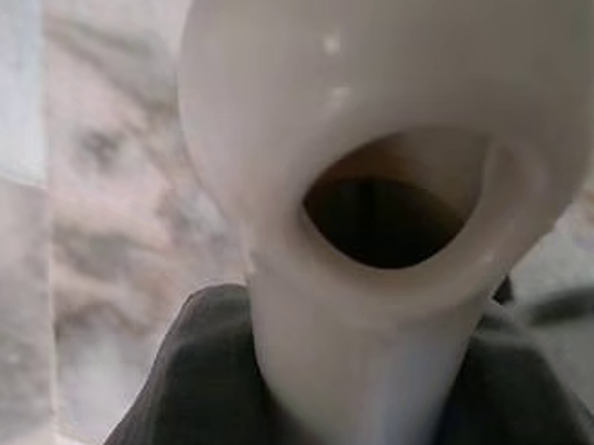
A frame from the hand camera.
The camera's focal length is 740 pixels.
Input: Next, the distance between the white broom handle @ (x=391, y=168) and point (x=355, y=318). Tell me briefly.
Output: The distance separating the white broom handle @ (x=391, y=168) and point (x=355, y=318) is roughly 0.5 inches.
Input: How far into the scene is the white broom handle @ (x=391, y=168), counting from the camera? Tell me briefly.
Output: From the lens, the white broom handle @ (x=391, y=168) is about 2.5 inches away.
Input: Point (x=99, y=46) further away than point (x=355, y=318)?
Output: yes
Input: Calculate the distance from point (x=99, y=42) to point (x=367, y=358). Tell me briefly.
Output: The distance of point (x=99, y=42) from point (x=367, y=358) is about 26.2 inches.
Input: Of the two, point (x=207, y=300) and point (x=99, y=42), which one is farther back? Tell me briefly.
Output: Between point (x=207, y=300) and point (x=99, y=42), the object deeper in the scene is point (x=99, y=42).
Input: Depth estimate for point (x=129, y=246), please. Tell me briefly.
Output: The camera is separated from point (x=129, y=246) by 27.1 inches.
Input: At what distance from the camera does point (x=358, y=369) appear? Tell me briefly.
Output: The camera is separated from point (x=358, y=369) by 2.6 inches.
